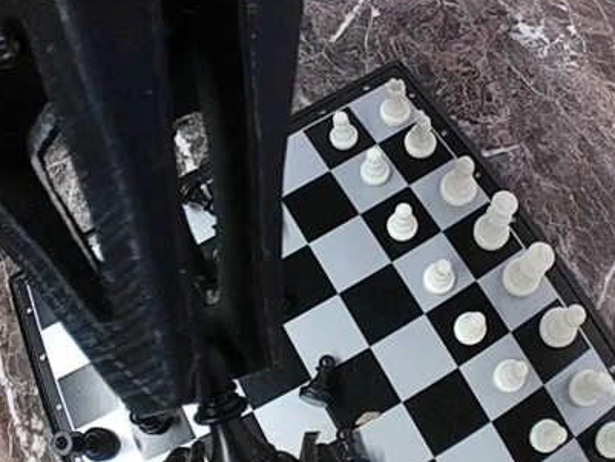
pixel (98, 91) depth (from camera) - 6.3 cm
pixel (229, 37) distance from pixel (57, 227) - 4.5 cm
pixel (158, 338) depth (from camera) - 7.2 cm
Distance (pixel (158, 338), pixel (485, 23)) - 34.4 cm
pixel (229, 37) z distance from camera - 8.5 cm
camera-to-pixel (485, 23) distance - 33.8 cm
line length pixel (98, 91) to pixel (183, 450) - 6.2 cm
